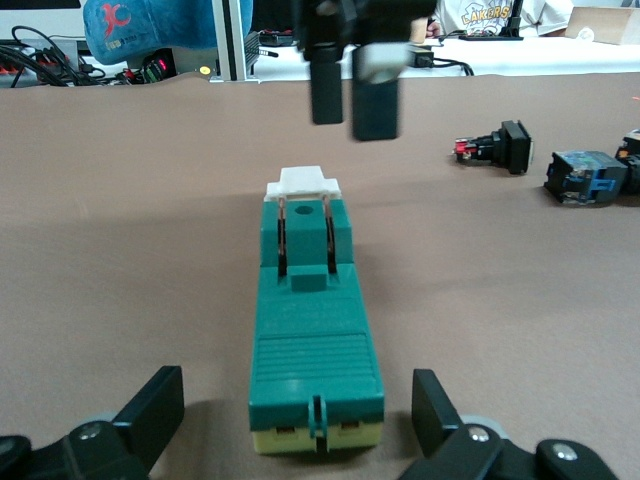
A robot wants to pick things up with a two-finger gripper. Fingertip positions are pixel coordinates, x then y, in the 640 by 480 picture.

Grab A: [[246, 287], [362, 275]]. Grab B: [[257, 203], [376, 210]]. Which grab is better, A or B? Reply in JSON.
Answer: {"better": "A", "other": "off_balance"}

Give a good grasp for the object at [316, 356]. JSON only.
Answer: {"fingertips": [[236, 299], [378, 291]]}

